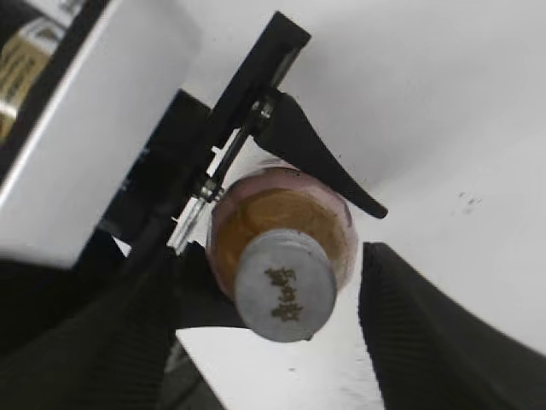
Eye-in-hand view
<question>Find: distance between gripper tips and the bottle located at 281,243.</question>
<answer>About 10 mm</answer>
